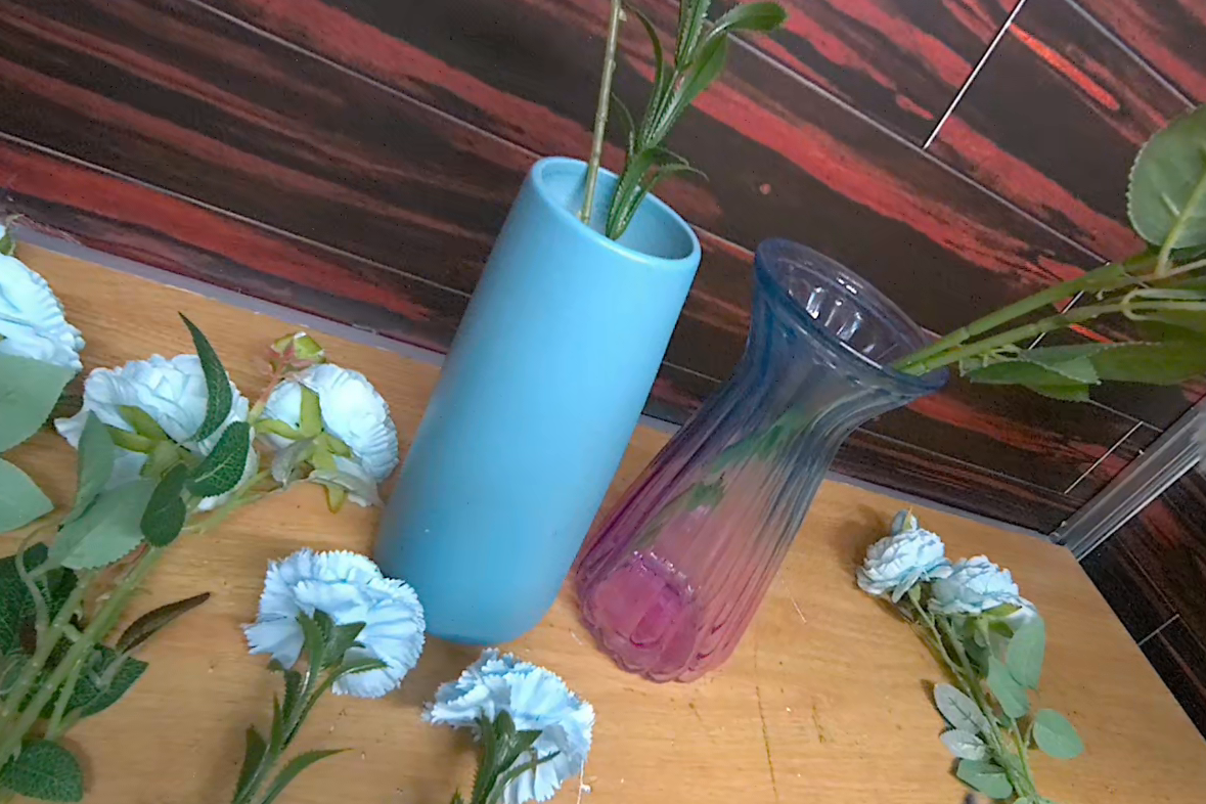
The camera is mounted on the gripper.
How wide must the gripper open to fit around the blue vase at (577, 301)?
82 millimetres
